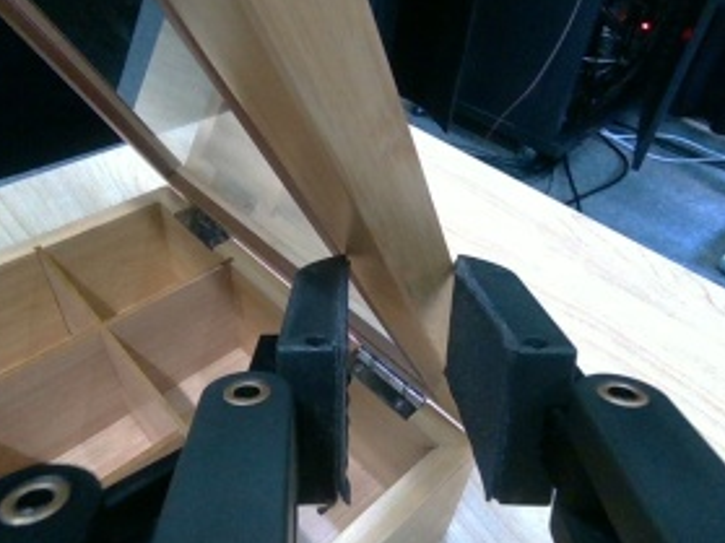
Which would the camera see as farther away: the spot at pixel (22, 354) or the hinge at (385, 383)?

The spot at pixel (22, 354).

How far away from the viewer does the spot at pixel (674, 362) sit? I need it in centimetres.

35.2 cm.

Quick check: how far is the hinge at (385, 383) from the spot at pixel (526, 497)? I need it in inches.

6.0 in.

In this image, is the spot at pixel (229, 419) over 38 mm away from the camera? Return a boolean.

True

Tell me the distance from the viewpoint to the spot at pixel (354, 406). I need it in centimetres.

24.7 cm.

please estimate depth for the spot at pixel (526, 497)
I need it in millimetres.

80 mm.

